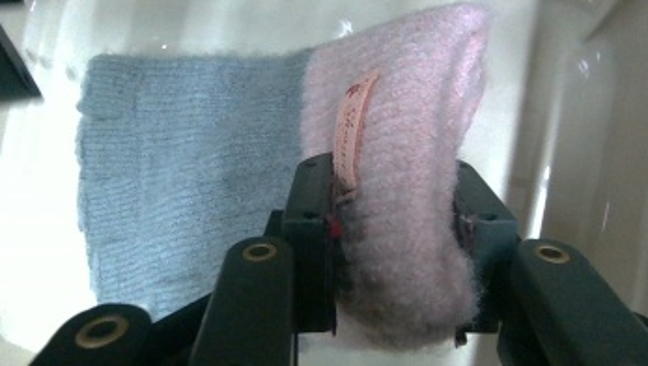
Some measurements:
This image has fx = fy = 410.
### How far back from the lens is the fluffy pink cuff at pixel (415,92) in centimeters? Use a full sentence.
Along the camera's viewing axis, the fluffy pink cuff at pixel (415,92) is 9.2 cm out.

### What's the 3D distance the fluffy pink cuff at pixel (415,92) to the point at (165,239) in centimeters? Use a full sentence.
The distance separating the fluffy pink cuff at pixel (415,92) and the point at (165,239) is roughly 9.0 cm.

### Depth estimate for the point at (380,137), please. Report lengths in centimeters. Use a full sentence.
The point at (380,137) is at a depth of 9.2 cm.

